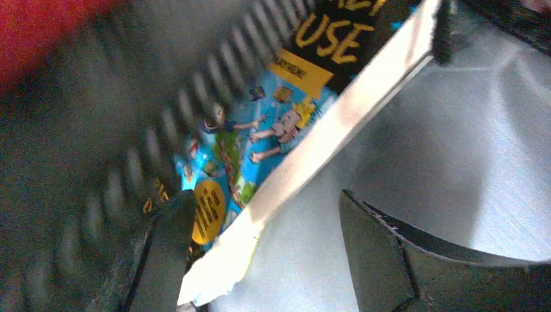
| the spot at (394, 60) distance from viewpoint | 4.8 inches. |
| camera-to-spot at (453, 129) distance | 5.8 inches. |
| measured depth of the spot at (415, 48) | 4.7 inches. |
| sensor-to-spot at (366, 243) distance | 4.2 inches. |
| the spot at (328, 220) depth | 7.0 inches. |
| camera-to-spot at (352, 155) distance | 7.0 inches. |
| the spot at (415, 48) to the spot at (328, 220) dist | 4.2 inches. |
